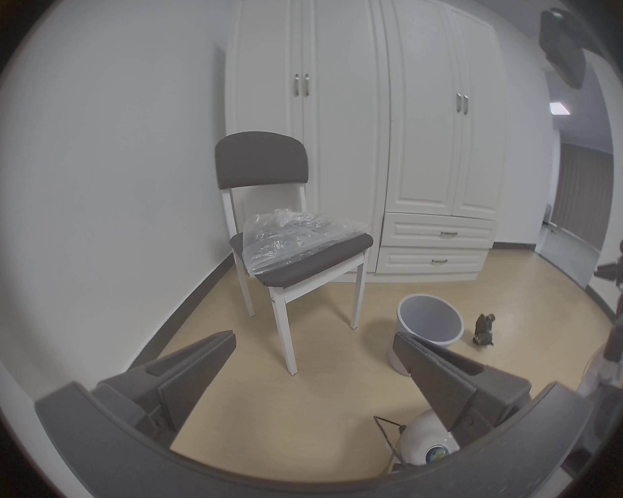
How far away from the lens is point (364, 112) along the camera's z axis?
63.9 centimetres

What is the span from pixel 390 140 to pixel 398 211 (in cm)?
34.7

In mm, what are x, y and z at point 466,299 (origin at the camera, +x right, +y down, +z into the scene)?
(915, 301, 794)

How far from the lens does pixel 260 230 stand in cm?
42.6

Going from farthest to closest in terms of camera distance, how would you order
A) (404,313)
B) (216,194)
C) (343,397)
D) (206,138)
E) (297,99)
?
(216,194), (206,138), (297,99), (404,313), (343,397)

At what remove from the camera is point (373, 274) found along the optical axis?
39.59 inches

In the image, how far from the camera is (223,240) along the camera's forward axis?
116.7 cm

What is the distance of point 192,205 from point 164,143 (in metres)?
0.358

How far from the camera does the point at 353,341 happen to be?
0.666 metres

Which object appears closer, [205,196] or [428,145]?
[428,145]

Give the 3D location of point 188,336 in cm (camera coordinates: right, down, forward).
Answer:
(-58.4, 41.4, 67.0)

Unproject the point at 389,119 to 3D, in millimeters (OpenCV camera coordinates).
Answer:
(350, -587, 636)

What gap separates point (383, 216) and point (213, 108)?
1249 millimetres

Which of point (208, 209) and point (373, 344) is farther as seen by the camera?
point (208, 209)

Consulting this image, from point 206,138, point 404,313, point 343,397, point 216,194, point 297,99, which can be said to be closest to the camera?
point 343,397

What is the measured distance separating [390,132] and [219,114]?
1.097m

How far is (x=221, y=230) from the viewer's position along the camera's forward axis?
1.128m

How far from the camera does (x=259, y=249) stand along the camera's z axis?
1.233ft

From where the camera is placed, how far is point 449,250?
2.847 feet

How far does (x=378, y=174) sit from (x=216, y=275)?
1134 millimetres

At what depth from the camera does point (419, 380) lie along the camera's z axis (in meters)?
0.063

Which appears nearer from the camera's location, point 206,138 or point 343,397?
point 343,397

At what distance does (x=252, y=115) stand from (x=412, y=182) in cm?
83.4
